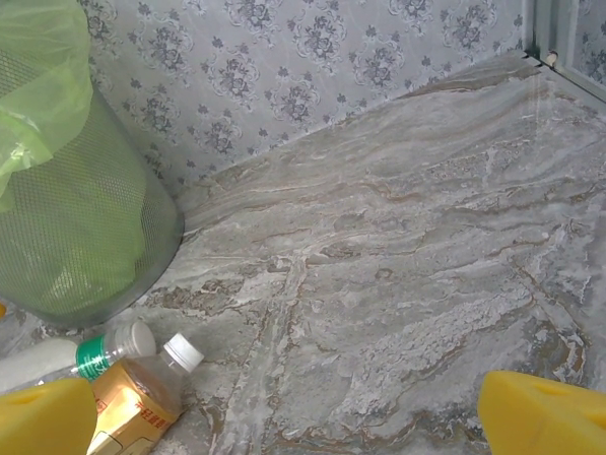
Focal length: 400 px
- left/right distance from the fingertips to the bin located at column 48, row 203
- left by 20.1 centimeters
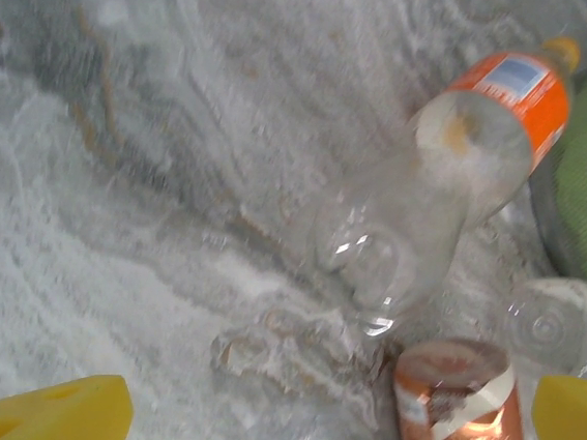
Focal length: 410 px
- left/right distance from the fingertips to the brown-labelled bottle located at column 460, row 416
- right by 5.8 centimeters
